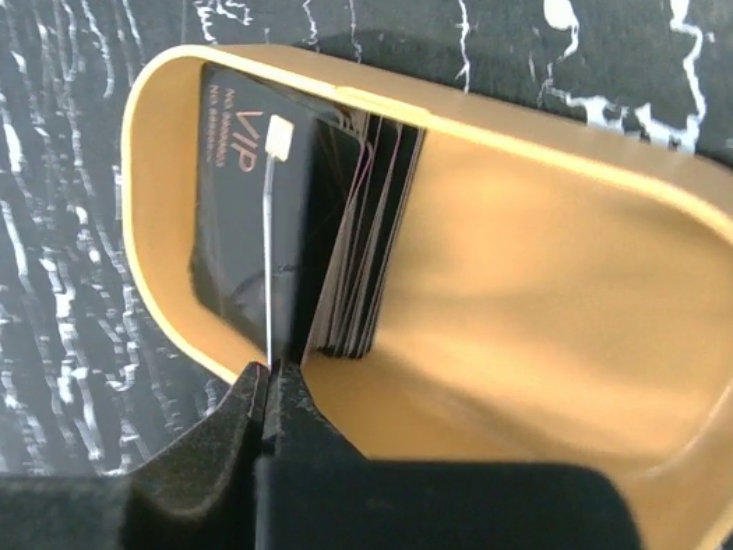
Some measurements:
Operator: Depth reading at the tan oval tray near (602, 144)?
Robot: It's about 13.6 centimeters away.
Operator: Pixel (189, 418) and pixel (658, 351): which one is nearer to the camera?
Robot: Pixel (658, 351) is nearer.
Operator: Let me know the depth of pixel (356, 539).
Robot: Around 3.1 centimeters.
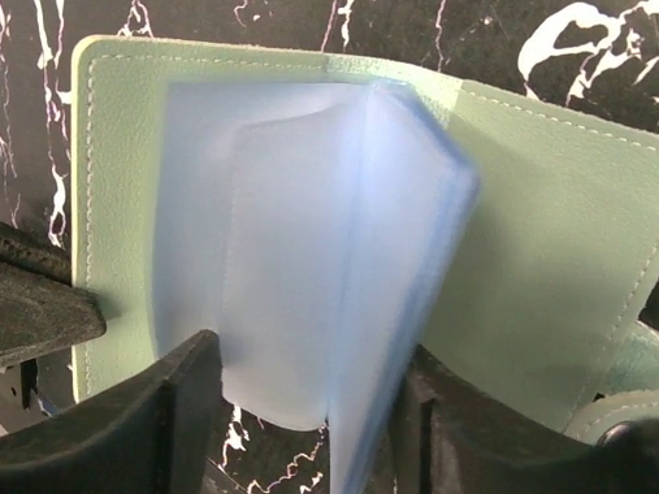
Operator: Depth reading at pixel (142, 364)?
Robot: It's about 15.0 centimeters away.
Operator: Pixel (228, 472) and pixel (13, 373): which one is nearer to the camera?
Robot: Pixel (228, 472) is nearer.
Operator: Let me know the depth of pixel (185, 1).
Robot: Around 19.2 centimeters.
